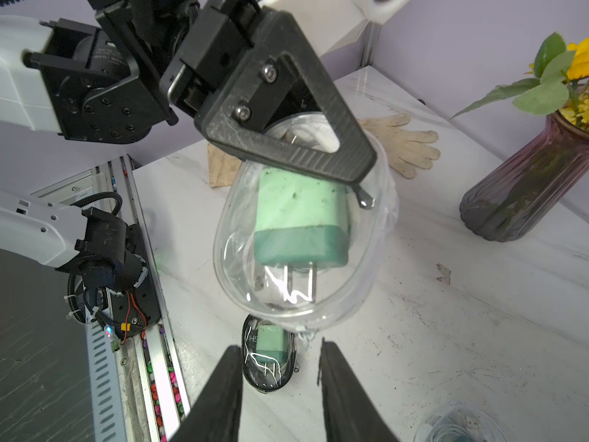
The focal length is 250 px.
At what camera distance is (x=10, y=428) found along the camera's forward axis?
0.329 meters

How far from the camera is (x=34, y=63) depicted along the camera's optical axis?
5.80 inches

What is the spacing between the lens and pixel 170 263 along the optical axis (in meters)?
0.448

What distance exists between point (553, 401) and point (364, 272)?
1.429 feet

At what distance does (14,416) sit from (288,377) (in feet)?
1.314

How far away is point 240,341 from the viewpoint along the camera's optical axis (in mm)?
383

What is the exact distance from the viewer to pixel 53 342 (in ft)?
1.256

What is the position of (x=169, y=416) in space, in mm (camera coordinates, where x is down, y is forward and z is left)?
(255, 340, 176)

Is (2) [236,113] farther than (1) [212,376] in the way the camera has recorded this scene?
Yes

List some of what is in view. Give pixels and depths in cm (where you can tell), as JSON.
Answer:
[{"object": "white marble table", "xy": [465, 306], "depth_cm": 40.6}, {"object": "clear oval plastic case", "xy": [235, 249]}]

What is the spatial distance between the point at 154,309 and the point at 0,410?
0.238 meters

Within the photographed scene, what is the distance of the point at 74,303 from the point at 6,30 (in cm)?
40.6

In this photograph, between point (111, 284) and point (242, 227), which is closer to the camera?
point (242, 227)

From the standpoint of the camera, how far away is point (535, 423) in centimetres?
33.8

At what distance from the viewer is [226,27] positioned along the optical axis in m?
0.112

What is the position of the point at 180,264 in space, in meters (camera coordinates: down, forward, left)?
(0.075, 0.447, 0.213)

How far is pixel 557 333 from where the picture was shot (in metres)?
0.387
